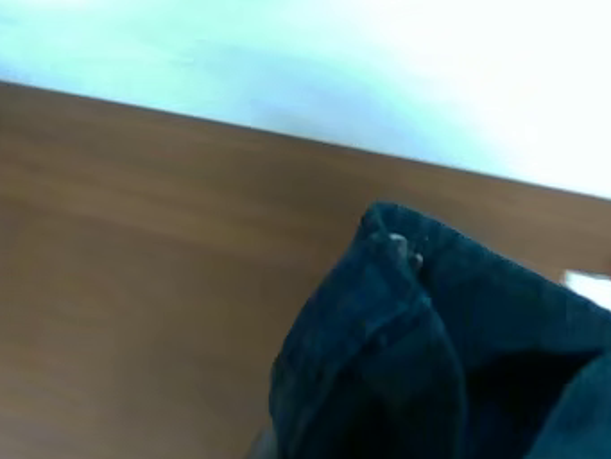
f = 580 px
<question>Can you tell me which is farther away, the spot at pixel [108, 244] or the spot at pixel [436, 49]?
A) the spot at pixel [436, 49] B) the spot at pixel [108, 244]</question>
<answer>B</answer>
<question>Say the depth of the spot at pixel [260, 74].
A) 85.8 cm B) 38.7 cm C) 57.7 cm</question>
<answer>C</answer>
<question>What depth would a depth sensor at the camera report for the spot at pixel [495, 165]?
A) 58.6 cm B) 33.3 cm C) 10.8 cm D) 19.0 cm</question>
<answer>A</answer>
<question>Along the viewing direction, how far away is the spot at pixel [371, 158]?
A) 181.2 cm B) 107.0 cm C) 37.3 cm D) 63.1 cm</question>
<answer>D</answer>
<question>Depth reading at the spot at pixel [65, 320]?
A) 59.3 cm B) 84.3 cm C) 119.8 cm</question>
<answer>A</answer>
